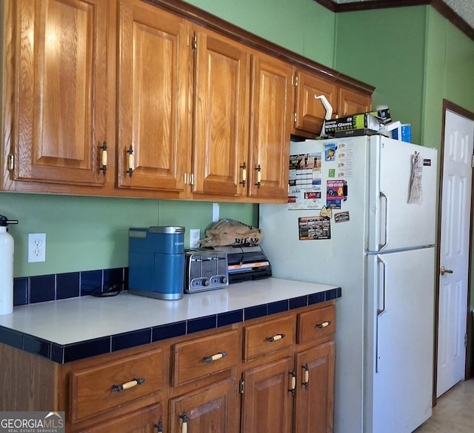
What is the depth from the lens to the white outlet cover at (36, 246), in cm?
195.9
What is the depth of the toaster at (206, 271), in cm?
235.0
